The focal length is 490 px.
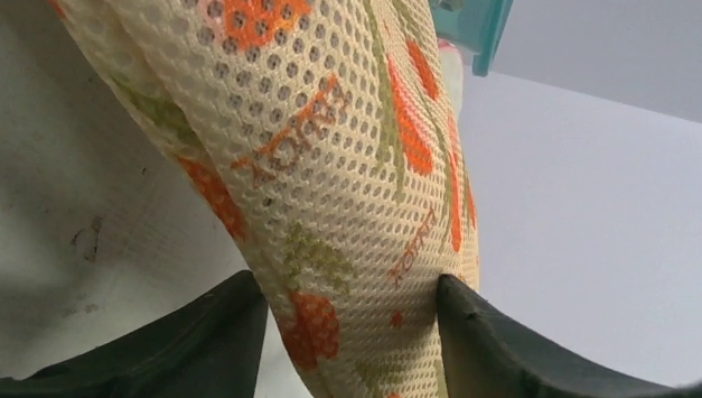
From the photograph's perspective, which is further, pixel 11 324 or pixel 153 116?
pixel 11 324

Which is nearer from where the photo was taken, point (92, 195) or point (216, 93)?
point (216, 93)

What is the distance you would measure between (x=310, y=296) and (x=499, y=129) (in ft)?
2.773

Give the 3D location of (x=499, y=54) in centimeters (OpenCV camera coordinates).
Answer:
(27.0, -26.0, 88.1)

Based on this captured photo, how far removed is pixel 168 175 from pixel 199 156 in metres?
0.093

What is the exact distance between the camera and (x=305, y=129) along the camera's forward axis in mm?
90

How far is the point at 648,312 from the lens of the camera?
2.419 feet

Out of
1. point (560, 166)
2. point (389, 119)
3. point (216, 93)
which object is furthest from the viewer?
point (560, 166)

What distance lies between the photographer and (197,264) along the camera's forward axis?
0.207m

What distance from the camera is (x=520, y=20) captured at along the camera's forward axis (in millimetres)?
786

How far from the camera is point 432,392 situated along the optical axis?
0.477 ft

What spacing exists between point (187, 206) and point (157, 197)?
0.81 inches

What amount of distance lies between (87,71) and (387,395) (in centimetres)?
11.4

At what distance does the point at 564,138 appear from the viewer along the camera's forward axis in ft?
2.831

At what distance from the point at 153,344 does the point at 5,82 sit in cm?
6.7

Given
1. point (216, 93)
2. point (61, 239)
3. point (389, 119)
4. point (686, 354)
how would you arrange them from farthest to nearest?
point (686, 354) → point (61, 239) → point (389, 119) → point (216, 93)

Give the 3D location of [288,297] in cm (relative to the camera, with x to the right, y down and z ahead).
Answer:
(-1.3, 2.1, 10.1)

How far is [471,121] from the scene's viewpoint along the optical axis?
89.8cm

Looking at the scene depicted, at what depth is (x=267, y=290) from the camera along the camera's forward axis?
0.101 m

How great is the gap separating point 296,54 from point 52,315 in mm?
107

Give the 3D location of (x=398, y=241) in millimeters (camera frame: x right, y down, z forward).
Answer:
(11, 10, 117)

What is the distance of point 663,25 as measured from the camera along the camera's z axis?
0.687 m
